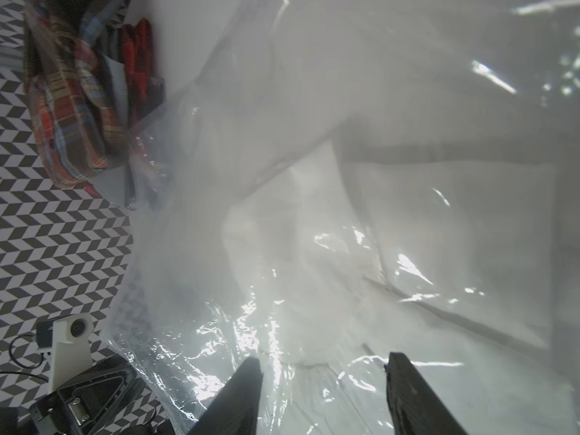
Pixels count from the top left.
For alignment with the red plaid garment at 79,132, would you move the gripper left or right?
Answer:
Left
I'd like the distance from the camera to the red plaid garment at 79,132. Give it in cm.
Answer:
31.4 centimeters
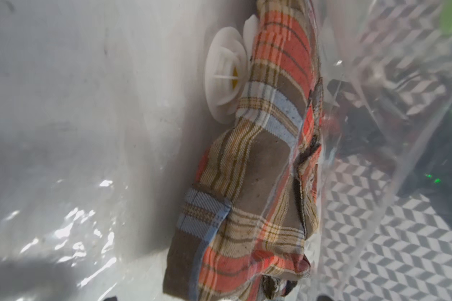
For alignment with the plaid cloth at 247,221, would you move the gripper left or right?
Answer:
Right
I'd like the distance from the camera to the plaid cloth. Give it in cm.
Answer:
13.0 centimeters
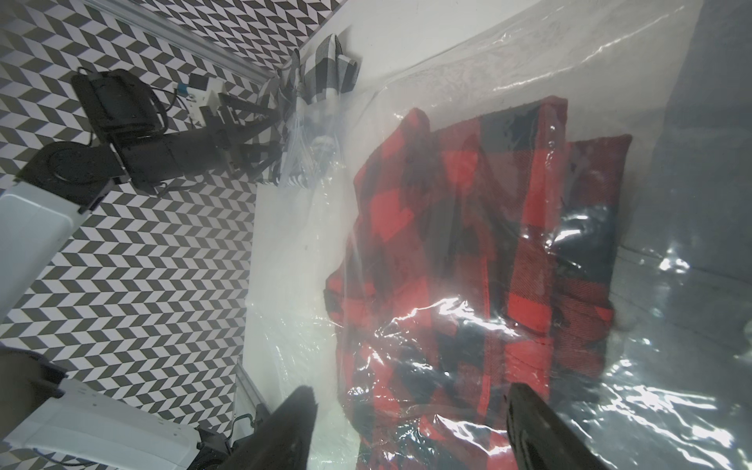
For alignment with the plaid cloth at 429,385, would you move the gripper left or right?
Answer:
Right
I'd like the distance from the camera to the plaid cloth at 429,385. Give it in cm.
Answer:
19.4 centimeters
